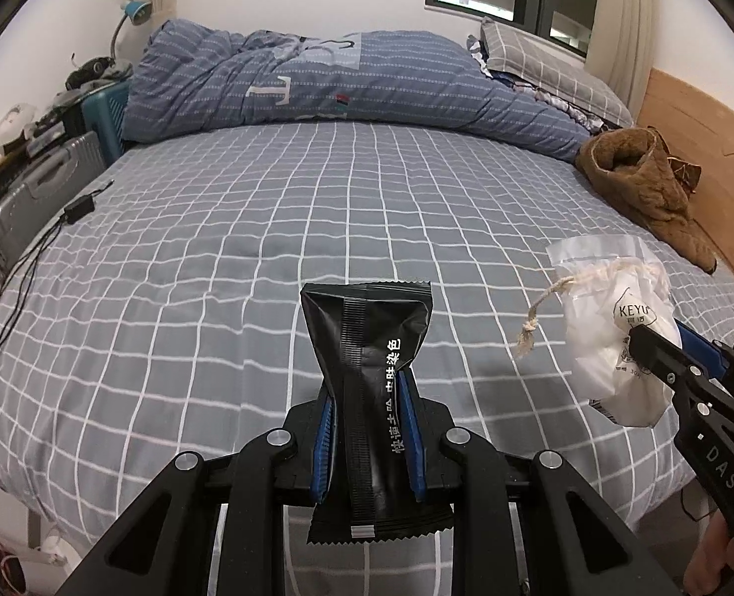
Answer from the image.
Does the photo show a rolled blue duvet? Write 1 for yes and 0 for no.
1

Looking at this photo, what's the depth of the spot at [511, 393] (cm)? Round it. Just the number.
22

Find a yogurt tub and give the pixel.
Not in frame.

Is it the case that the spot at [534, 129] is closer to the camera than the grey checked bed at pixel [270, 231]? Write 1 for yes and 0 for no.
0

